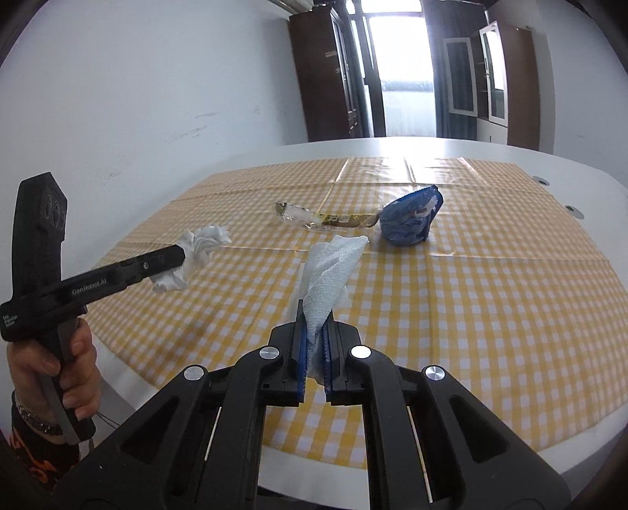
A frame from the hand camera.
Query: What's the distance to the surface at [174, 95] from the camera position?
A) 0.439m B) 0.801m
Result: B
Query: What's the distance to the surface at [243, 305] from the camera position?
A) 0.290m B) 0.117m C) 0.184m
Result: A
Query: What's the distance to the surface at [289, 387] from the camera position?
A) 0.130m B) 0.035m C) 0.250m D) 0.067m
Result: D
